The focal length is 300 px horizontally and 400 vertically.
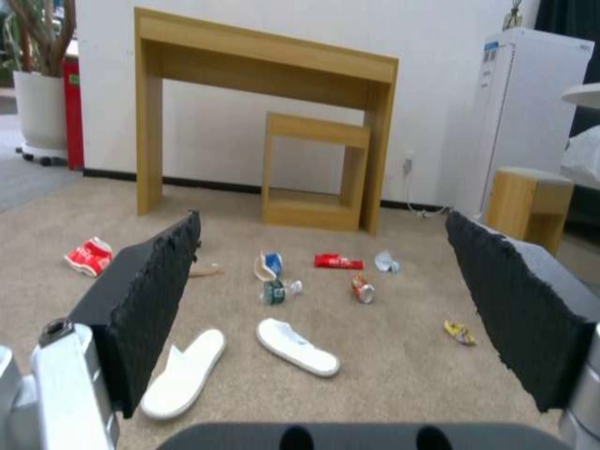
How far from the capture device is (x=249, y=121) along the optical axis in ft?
7.336

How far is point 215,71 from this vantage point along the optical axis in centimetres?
180.6

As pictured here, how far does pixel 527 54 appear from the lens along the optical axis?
184.0cm

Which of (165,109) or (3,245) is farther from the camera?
(165,109)

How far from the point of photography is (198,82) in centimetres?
188.3

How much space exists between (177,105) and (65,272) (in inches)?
51.95

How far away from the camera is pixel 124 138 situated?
2.101m

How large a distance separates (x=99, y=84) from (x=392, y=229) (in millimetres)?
2105

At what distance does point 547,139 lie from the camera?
1959 millimetres

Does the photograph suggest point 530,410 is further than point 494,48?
No

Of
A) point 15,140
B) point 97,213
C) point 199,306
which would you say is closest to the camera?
point 199,306

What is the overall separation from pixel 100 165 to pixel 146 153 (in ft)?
2.408

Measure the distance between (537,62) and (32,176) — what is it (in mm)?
3268

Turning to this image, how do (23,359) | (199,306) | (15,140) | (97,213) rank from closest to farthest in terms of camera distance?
(23,359) < (199,306) < (97,213) < (15,140)

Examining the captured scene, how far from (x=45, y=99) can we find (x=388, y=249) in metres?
2.465

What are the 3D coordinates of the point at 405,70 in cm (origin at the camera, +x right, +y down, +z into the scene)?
(80.0, -88.8, 233.3)

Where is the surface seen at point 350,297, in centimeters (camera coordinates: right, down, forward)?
(18.9, 21.6, 119.1)

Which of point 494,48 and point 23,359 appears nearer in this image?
point 23,359

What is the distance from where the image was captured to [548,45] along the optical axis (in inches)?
72.53

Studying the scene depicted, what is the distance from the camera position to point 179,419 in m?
0.644

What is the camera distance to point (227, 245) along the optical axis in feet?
4.703

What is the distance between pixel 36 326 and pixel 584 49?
9.431 feet

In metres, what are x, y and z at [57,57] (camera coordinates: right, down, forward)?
(-1.847, -0.938, 2.256)
